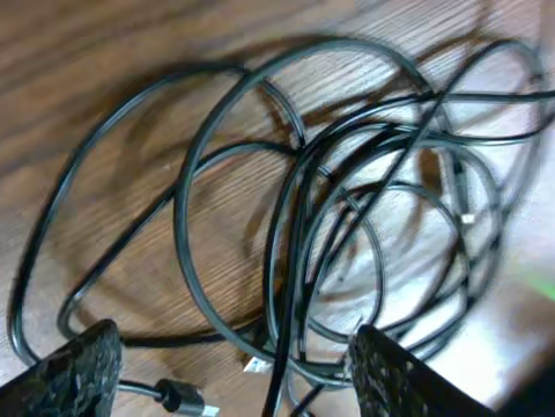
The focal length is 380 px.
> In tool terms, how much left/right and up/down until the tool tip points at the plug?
24 millimeters left / 58 millimeters down
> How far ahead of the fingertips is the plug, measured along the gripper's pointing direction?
27 millimeters
